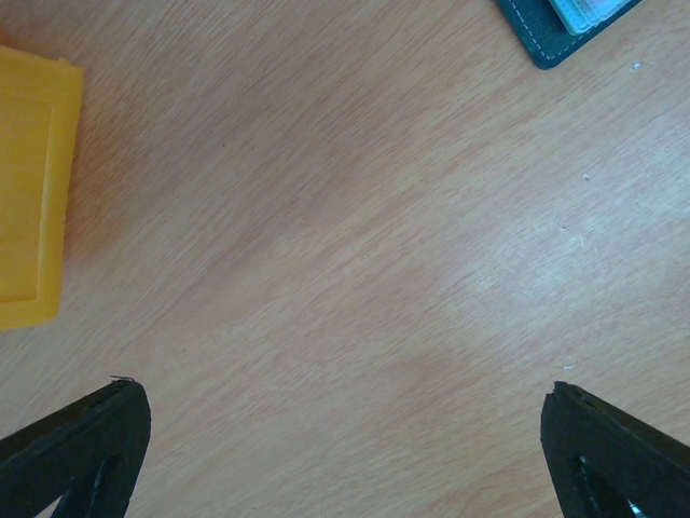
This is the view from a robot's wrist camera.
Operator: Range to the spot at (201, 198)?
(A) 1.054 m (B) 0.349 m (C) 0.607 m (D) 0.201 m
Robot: D
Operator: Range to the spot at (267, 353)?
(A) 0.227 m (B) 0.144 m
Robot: A
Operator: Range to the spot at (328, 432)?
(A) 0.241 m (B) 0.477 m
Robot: A
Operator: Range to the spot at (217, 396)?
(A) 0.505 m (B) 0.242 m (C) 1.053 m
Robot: B
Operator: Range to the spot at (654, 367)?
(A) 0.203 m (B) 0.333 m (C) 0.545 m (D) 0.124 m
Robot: A
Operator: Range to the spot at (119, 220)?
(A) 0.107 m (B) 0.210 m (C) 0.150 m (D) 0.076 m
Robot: B
